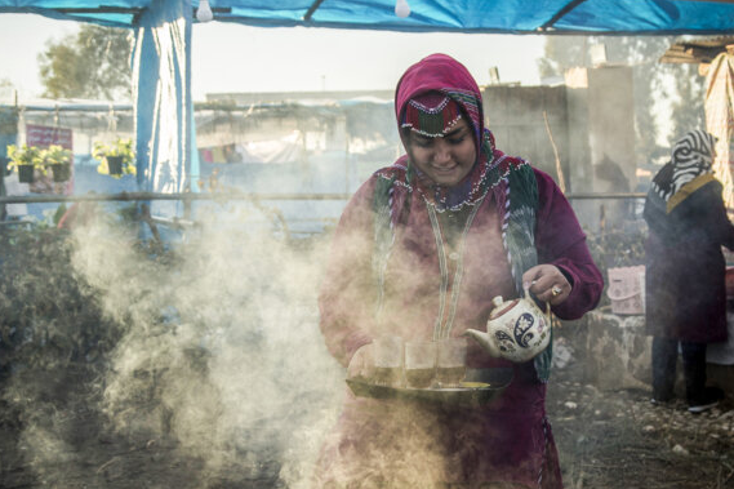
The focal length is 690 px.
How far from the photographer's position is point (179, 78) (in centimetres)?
695

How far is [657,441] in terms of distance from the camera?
16.6 ft

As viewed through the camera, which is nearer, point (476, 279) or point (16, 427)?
point (476, 279)

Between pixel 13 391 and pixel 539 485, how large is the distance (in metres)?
4.58

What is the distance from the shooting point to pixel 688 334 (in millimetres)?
5454

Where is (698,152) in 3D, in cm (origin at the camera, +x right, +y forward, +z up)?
(250, 528, 69)

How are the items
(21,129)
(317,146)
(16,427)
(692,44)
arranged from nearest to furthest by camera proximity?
(16,427) → (692,44) → (21,129) → (317,146)

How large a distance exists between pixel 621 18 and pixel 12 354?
24.1ft

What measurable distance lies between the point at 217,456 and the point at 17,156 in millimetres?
6437

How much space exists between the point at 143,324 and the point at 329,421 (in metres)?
1.71

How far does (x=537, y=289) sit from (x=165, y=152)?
6.20m

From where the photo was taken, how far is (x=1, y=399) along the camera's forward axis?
202 inches

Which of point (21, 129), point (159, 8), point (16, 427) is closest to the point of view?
point (16, 427)

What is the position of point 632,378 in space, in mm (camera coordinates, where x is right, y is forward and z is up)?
(2386, 6330, -1204)

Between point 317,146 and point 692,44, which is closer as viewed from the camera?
point 692,44

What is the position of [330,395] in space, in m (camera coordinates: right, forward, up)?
(-0.30, 5.68, -1.24)

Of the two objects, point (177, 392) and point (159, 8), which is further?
point (159, 8)

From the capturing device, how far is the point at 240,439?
4829 mm

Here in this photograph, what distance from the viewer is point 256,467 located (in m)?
4.37

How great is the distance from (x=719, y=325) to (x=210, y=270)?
4068 mm

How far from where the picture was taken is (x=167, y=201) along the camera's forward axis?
7211mm

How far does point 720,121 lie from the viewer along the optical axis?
9.42 m

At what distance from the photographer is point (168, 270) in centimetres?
564
